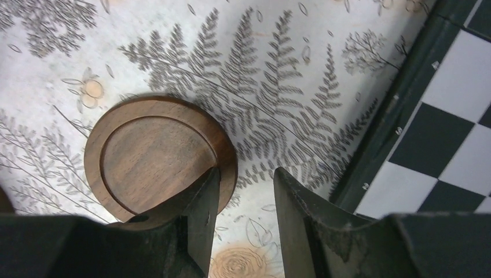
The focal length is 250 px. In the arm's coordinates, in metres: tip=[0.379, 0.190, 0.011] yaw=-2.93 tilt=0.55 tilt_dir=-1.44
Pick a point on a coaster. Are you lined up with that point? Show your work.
Coaster: pixel (157, 141)
Going straight down, the gripper lands at: (246, 166)
Offset right in the picture ≈ -0.051 m
Offset up in the picture ≈ 0.020 m
Picture right, in the arm's axes = (cos(yaw), sin(yaw)) = (cos(-2.93), sin(-2.93)) = (-0.978, -0.210)
Picture up, in the arm's axes = (-sin(yaw), cos(yaw)) = (0.210, -0.978)
Move = offset right × picture right + offset up × picture up = -0.051 × (-0.978, -0.210) + 0.020 × (0.210, -0.978) = (0.054, -0.009) m
Goal = tip + move = (0.379, 0.190) + (0.054, -0.009) = (0.433, 0.181) m
Length of the move = √(0.054² + (-0.009)²) = 0.055 m
Lined up (within 0.02 m)? 0.055 ≥ 0.02, so no
